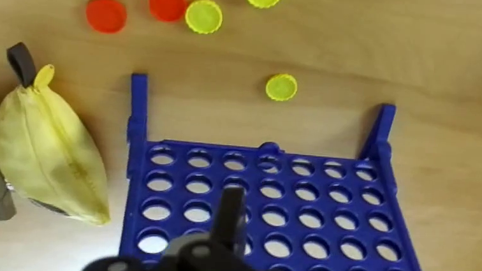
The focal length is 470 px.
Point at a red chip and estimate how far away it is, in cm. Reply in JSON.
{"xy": [167, 0], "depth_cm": 40.1}
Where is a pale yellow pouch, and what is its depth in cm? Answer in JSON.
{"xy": [43, 145], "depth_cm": 45.1}
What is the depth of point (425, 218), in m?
0.69
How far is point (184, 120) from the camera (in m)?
0.51
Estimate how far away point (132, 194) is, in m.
0.41
